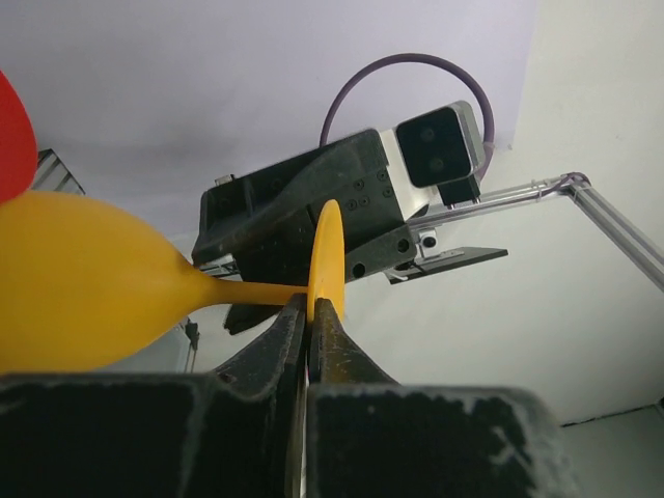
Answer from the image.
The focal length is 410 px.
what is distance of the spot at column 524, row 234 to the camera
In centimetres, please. 113.1 centimetres
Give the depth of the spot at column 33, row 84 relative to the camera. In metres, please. 0.610 metres
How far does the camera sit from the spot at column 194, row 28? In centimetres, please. 59.4 centimetres
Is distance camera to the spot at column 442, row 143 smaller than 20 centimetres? No
